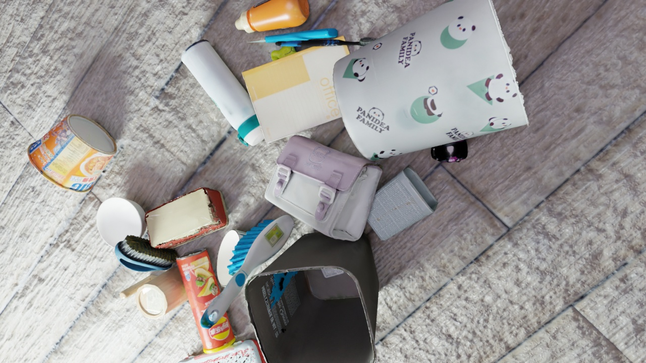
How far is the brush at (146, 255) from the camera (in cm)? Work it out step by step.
Edge pixels: (115, 245), (172, 265)
Physical size parallel to the image plane ≈ 13.1 cm
Apparent size = sqrt((172 - 115)^2 + (265 - 245)^2) = 60 px
Focal length ≈ 460 px
Distance = focal length * physical size / apparent size = 460 * 13.1 / 60 = 100.4 cm
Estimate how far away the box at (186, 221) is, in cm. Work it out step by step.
Edge pixels: (147, 233), (224, 203)
Physical size parallel to the image plane ≈ 17.3 cm
Apparent size = sqrt((224 - 147)^2 + (233 - 203)^2) = 83 px
Distance = focal length * physical size / apparent size = 460 * 17.3 / 83 = 95.9 cm
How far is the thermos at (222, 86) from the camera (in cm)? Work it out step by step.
Edge pixels: (191, 45), (261, 141)
Physical size parallel to the image plane ≈ 23.7 cm
Apparent size = sqrt((261 - 191)^2 + (141 - 45)^2) = 119 px
Distance = focal length * physical size / apparent size = 460 * 23.7 / 119 = 91.6 cm
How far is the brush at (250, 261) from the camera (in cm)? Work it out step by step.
Edge pixels: (292, 217), (200, 323)
Physical size parallel to the image plane ≈ 24.7 cm
Apparent size = sqrt((292 - 200)^2 + (323 - 217)^2) = 140 px
Distance = focal length * physical size / apparent size = 460 * 24.7 / 140 = 81.2 cm
